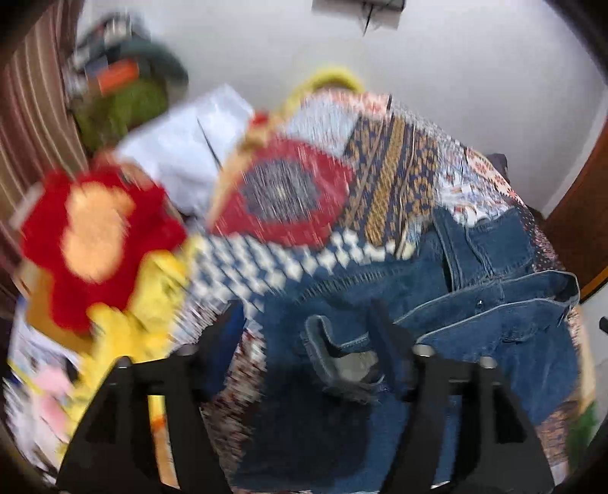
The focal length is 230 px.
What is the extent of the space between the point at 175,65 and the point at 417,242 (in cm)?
139.7

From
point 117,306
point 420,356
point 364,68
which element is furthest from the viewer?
point 364,68

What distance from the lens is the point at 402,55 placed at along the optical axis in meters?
0.807

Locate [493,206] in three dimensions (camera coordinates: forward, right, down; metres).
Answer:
(0.329, 0.352, -0.072)

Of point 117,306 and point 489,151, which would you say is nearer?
point 117,306

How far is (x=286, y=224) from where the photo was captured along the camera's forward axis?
0.307 m

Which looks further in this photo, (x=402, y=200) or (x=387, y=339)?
(x=402, y=200)

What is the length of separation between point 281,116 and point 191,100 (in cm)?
112.5

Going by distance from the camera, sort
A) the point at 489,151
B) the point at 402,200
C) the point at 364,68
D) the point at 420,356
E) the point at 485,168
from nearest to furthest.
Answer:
the point at 420,356, the point at 402,200, the point at 485,168, the point at 364,68, the point at 489,151

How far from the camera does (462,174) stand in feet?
1.332

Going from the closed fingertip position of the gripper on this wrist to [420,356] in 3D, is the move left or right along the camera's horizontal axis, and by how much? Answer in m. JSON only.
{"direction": "right", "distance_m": 0.041}

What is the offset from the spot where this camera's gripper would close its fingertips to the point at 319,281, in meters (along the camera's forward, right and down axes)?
(0.096, 0.014, 0.001)

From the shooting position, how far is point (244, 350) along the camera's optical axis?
19.8cm

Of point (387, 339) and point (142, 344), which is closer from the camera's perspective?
point (387, 339)

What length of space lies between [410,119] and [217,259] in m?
0.494

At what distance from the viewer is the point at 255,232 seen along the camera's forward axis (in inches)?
11.06

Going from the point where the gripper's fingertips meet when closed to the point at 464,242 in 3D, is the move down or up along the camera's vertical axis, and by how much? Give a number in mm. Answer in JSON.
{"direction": "up", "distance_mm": 38}

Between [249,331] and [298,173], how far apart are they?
24.2 cm

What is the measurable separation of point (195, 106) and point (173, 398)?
75.4cm

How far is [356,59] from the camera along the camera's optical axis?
88.2 cm

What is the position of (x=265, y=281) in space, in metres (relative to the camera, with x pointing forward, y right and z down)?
(0.224, -0.040, 0.036)

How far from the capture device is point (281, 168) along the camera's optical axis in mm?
343

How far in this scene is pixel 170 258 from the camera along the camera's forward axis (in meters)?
0.293

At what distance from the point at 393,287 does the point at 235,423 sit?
0.209m

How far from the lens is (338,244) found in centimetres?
25.9

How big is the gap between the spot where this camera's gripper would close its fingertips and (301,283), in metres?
0.093

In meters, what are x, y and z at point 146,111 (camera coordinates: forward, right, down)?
(0.887, -0.853, -0.718)
